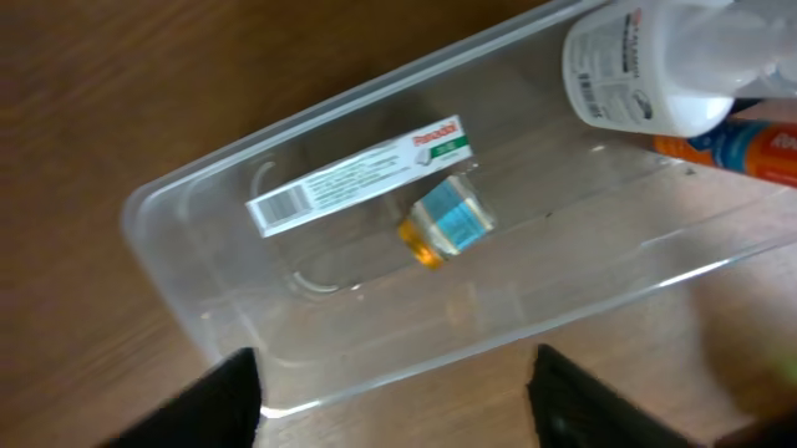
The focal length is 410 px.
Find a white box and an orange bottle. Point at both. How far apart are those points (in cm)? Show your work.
White box: pixel (361, 174), depth ≈ 21.3 cm
Orange bottle: pixel (747, 148), depth ≈ 19.0 cm
Gap across the image ≈ 18.6 cm
Depth gap = 21.3 − 19.0 = 2.3 cm
Straight-line distance = √(gap across the image² + depth gap²) = √(18.6² + 2.3²) = 18.7 cm
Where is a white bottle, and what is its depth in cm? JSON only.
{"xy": [648, 62], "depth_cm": 15.7}
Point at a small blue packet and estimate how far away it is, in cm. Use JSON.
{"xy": [450, 223], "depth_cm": 23.5}
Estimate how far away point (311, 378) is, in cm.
32.1
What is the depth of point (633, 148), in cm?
26.4
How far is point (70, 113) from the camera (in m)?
0.26
